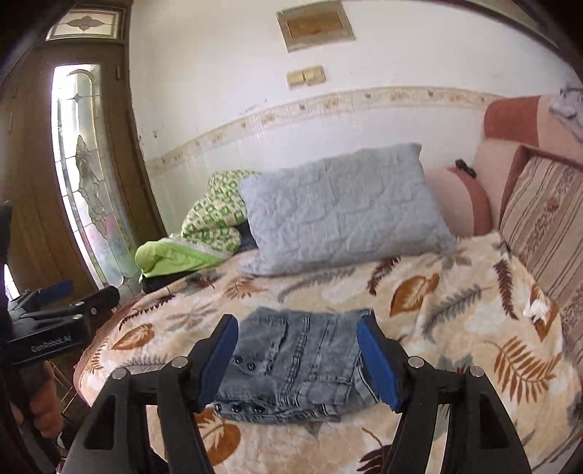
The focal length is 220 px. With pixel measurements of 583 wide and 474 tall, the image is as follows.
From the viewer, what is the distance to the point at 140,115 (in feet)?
3.06

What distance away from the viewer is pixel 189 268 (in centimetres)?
73.5

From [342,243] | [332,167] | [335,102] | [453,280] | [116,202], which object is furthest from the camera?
[116,202]

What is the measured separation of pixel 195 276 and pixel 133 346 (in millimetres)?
340

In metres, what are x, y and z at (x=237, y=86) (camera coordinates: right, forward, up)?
(-0.289, 0.842, 0.840)

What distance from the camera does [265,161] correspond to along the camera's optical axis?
999mm

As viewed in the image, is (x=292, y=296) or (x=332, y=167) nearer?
(x=292, y=296)

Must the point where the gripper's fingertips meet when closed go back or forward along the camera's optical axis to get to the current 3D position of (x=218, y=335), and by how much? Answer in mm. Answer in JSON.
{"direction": "back", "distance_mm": 35}

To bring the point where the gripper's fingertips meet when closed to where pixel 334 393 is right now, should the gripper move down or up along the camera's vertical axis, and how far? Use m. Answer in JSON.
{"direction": "down", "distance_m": 0.144}

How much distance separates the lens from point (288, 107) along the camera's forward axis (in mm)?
852

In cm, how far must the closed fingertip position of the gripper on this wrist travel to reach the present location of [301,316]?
27.7

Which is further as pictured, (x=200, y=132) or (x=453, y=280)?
(x=200, y=132)

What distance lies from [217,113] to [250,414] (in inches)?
47.97

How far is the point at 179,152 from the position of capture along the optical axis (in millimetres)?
1071

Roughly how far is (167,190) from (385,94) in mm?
1319

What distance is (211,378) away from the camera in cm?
7.6

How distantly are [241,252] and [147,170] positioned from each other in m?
0.91

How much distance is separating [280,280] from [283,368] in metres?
0.35

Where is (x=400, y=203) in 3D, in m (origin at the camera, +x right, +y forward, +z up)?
(0.299, 0.577, 0.154)

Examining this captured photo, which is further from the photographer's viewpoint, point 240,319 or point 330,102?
point 330,102

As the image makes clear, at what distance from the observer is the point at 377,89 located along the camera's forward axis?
2.357ft

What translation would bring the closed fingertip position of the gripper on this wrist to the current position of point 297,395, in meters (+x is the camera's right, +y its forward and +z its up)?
(0.001, 0.129, -0.147)

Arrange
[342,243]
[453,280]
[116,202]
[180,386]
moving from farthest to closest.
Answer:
[116,202] → [342,243] → [453,280] → [180,386]

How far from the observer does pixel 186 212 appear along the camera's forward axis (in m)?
1.25

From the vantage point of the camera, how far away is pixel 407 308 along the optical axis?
1.409 feet

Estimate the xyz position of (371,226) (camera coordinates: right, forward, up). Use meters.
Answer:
(0.209, 0.589, 0.086)

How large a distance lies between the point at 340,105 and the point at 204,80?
2.429ft
